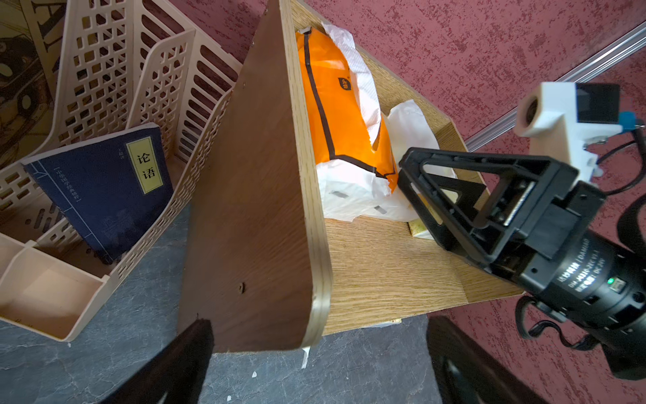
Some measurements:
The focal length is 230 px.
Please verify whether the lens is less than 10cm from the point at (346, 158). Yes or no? No.
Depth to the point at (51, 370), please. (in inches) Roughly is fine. 11in.
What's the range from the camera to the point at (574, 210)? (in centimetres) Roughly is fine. 13cm.
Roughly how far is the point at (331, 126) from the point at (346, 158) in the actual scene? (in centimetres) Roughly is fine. 3cm.
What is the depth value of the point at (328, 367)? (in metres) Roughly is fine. 0.49m.
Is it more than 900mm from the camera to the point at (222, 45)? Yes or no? No.
